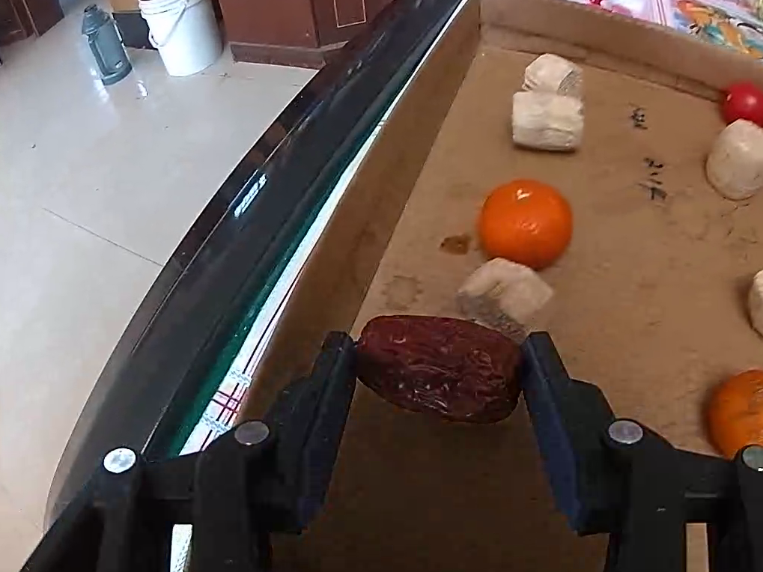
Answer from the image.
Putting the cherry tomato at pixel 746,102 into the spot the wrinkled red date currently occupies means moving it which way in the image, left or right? left
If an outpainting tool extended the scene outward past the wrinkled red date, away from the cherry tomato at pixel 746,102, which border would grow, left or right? left
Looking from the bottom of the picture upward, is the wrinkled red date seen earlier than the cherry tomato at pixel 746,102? yes
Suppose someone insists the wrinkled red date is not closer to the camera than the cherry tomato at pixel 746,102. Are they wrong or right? wrong
